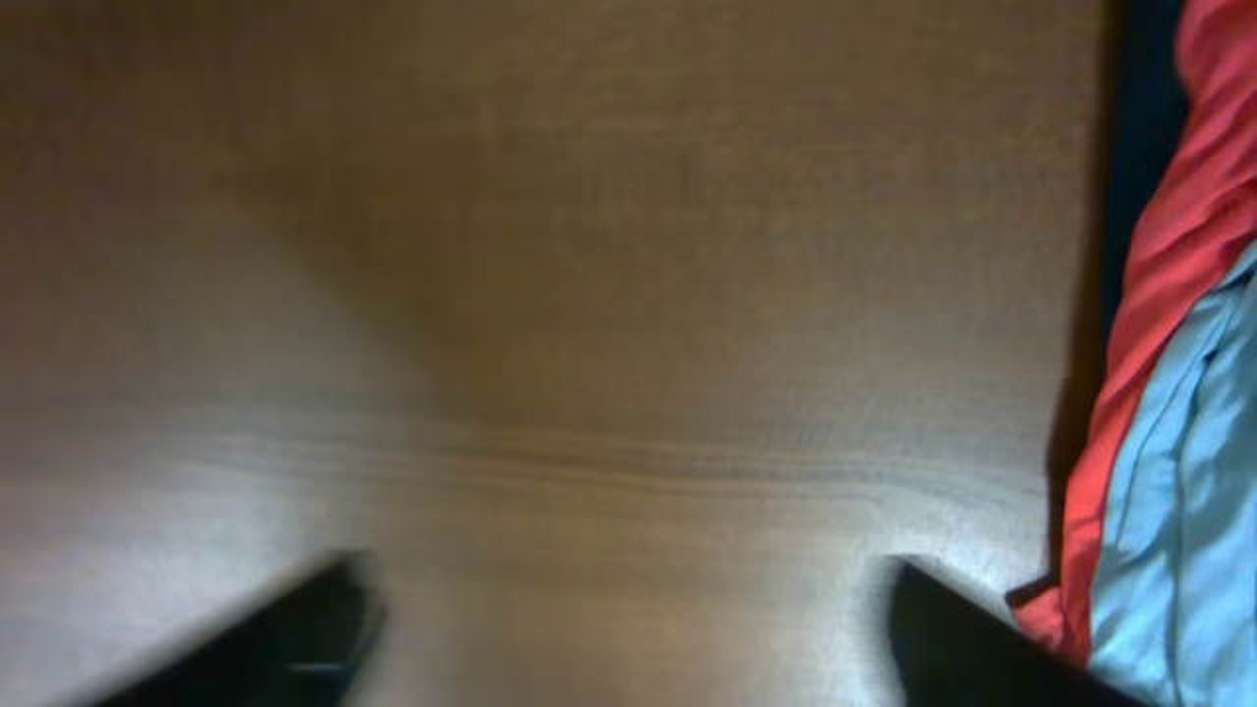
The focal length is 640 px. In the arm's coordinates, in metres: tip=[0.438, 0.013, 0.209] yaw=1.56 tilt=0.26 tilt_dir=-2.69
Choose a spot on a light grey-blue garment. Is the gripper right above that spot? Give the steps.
Light grey-blue garment: pixel (1175, 572)
Spot straight below the gripper: (678, 336)
Error right in the picture ≈ 0.214 m
Error up in the picture ≈ -0.091 m
Picture right, in the arm's axes = (cos(yaw), sin(yaw)) = (cos(1.56), sin(1.56)) = (0.011, 1.000)
Picture up, in the arm's axes = (-sin(yaw), cos(yaw)) = (-1.000, 0.011)
Move = error right * picture right + error up * picture up = 0.214 * (0.011, 1.000) + (-0.091) * (-1.000, 0.011) = (0.093, 0.213) m
Target = tip + move = (0.438, 0.013) + (0.093, 0.213) = (0.531, 0.226) m
Distance to move = sqrt(0.093^2 + 0.213^2) = 0.232 m
Lined up (within 0.02 m)? 0.232 >= 0.02, so no
